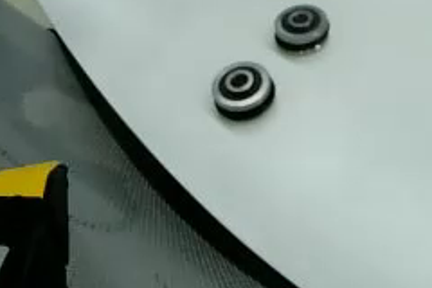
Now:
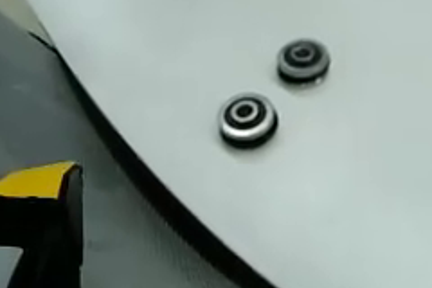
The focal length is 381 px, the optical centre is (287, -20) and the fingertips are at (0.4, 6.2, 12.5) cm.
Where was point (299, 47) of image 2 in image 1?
[297, 13]
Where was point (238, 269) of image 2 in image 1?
[236, 249]
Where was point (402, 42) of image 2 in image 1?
[402, 7]
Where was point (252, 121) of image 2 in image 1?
[248, 91]
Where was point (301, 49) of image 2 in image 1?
[299, 14]
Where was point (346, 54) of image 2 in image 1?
[345, 21]
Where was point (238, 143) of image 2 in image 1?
[233, 114]
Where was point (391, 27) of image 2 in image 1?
out of view
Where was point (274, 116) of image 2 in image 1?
[271, 85]
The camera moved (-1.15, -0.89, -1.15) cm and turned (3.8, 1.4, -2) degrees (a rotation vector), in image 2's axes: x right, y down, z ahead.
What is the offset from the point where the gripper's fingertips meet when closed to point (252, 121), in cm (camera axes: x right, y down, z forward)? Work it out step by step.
Same point in image 1: (248, 91)
Lens distortion: small
Without the rotation = (248, 91) rotated by (-3.8, -1.4, 2) degrees = (233, 118)
Parallax in x = 233 − 252 = -19 px
Pixels from centre = 233 − 287 = -54 px
Depth = (focal length × move right − pixels from centre × move ahead) ÷ parallax = (381 × (-1.15) − (-54) × (-1.15)) ÷ (-19) = (-438.15 − 62.1) ÷ (-19) = -500.25 ÷ (-19) = 26.3 cm
Right of the camera ≈ -2.5 cm
Down from the camera ≈ 10.3 cm
Offset = (right, down, depth) − fingertips = (-2.5, 10.3, 26.3) − (0.4, 6.2, 12.5) = (-2.9, 4.1, 13.8) cm
Would the fingertips close on that exact spot? no
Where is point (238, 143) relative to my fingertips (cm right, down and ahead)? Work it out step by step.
Same point in image 1: (233, 114)
Lens distortion: large, but it has little effect on this depth
Without the rotation = (233, 114) rotated by (-3.8, -1.4, 2) degrees = (217, 142)
Parallax in x = 217 − 238 = -21 px
Pixels from centre = 217 − 287 = -70 px
Depth = (focal length × move right − pixels from centre × move ahead) ÷ parallax = (381 × (-1.15) − (-70) × (-1.15)) ÷ (-21) = (-438.15 − 80.5) ÷ (-21) = -518.65 ÷ (-21) = 24.7 cm
Right of the camera ≈ -3.4 cm
Down from the camera ≈ 11.3 cm
Offset = (right, down, depth) − fingertips = (-3.4, 11.3, 24.7) − (0.4, 6.2, 12.5) = (-3.8, 5.1, 12.2) cm
Would the fingertips close on that exact spot? no
